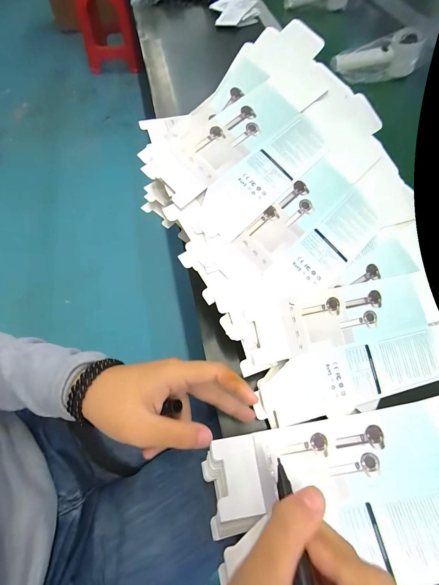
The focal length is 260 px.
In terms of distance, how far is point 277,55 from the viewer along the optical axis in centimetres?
33.9

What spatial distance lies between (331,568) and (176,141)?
348mm

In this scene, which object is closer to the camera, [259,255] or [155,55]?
[259,255]

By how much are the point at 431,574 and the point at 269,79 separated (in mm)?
497

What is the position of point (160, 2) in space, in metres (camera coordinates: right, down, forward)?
(-0.165, -0.817, 0.744)

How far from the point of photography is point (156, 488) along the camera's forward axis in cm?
32.7

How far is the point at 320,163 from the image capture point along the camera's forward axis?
1.012ft

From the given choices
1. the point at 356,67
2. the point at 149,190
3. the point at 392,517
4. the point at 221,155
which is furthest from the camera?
the point at 356,67

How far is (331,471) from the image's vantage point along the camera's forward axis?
8.84 inches

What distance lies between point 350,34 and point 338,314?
3.252ft

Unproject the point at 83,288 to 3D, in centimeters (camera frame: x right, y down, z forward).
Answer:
(-109.3, -3.3, 212.5)

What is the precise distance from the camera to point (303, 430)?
239 mm

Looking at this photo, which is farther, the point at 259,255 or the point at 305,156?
the point at 305,156

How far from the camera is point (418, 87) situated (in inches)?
22.13

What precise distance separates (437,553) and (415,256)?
0.872 ft

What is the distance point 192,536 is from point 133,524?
7.1 cm

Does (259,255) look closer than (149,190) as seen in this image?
Yes

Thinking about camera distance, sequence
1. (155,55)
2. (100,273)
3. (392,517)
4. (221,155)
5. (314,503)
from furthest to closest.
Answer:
(100,273)
(155,55)
(221,155)
(392,517)
(314,503)

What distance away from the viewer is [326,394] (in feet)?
0.83

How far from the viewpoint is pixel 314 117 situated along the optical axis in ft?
1.08

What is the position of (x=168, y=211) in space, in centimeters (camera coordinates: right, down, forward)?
(-5.1, -8.1, 26.6)

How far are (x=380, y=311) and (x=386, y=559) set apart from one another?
203mm

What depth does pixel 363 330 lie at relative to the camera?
27.2 centimetres
